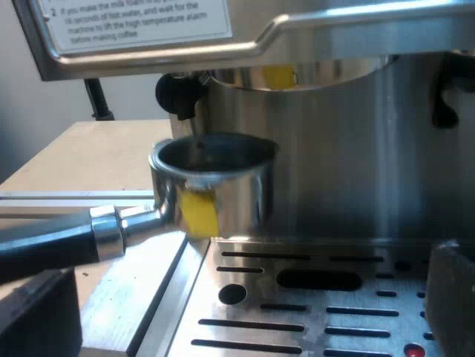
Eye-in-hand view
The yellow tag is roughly 1.7 cm across.
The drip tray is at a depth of 27.7 cm.
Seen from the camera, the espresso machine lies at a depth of 29.9 cm.
